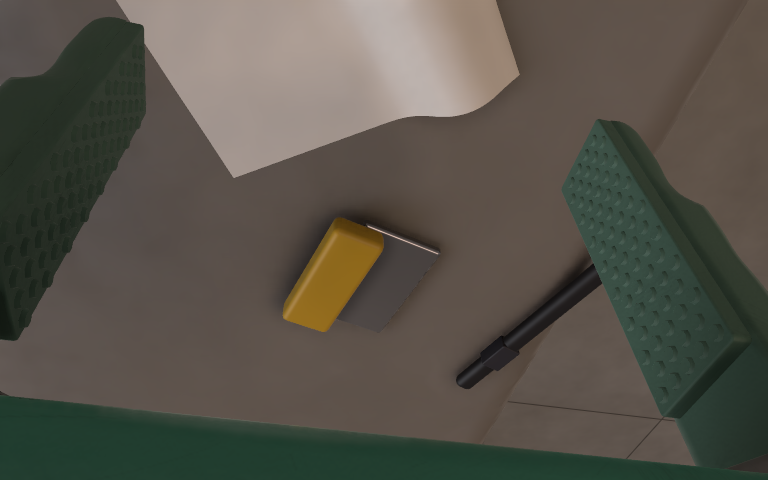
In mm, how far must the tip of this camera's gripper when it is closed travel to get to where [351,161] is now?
106

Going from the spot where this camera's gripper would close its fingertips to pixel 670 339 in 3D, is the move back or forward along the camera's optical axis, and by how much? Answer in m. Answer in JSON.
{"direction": "back", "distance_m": 0.037}

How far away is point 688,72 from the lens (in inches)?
9.10

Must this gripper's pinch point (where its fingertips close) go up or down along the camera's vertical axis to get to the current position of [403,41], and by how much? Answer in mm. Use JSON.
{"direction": "up", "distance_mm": 39}

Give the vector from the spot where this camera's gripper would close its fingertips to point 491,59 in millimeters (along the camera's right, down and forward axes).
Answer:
(41, -35, 72)

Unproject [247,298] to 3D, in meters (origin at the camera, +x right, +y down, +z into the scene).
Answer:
(-0.068, 0.029, 0.297)

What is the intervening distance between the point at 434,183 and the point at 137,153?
0.123 meters

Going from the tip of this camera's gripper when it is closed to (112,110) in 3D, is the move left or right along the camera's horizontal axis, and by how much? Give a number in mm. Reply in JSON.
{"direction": "left", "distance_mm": 49}

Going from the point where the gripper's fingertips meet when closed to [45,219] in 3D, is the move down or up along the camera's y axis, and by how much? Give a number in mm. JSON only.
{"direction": "down", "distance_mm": 26}

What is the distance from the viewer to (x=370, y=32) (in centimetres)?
21.1

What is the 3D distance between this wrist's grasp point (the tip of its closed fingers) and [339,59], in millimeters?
86

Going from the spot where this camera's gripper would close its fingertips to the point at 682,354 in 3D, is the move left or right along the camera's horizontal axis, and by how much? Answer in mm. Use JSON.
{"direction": "right", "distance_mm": 53}

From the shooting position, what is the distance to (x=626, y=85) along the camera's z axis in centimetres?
23.1

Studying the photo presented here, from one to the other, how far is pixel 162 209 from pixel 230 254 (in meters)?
0.037

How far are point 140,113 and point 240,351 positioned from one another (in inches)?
8.19

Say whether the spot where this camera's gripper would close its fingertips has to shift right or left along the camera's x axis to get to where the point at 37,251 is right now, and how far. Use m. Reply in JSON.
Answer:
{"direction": "left", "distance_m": 0.050}

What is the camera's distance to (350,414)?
36.3 cm

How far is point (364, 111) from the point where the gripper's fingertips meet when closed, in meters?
0.093

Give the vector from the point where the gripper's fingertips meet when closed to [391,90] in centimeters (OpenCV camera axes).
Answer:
(0.5, -2.7, 8.4)

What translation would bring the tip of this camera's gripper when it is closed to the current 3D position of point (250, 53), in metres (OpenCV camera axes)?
(-0.046, -0.038, 0.075)
